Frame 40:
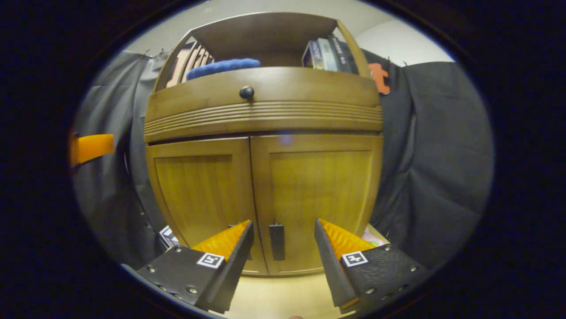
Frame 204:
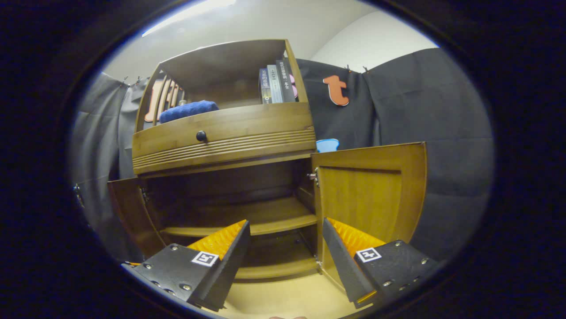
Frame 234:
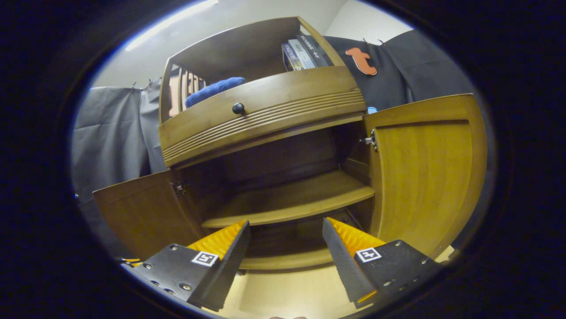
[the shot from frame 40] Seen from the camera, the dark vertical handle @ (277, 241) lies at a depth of 285 millimeters.
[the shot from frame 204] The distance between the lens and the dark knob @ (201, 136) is 297 millimeters.
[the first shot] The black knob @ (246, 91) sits 214 millimeters from the camera.
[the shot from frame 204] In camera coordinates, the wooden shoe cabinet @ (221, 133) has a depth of 322 millimeters.
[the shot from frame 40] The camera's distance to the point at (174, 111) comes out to 227 millimeters.
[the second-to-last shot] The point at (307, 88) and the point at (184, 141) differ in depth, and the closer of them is the point at (184, 141).
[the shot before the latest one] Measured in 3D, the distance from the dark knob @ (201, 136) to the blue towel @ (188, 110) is 131 millimeters.
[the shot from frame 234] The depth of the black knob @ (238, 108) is 274 millimeters.
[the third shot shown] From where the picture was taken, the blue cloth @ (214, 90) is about 309 millimeters away.
